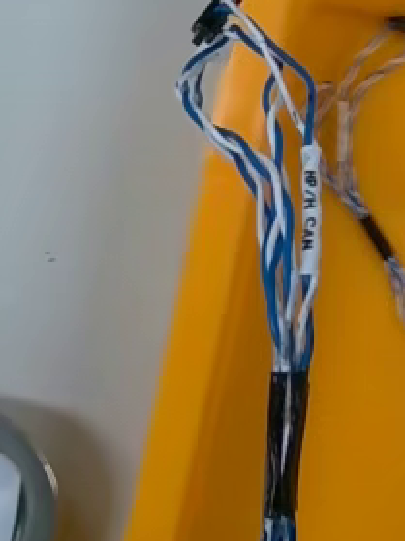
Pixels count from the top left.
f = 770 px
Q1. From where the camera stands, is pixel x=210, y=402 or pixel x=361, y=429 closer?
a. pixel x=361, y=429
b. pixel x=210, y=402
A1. b

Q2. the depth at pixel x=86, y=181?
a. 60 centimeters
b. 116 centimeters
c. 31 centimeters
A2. c

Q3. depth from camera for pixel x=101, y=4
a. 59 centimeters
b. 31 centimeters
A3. b

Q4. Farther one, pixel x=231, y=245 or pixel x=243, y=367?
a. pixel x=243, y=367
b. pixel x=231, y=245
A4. a

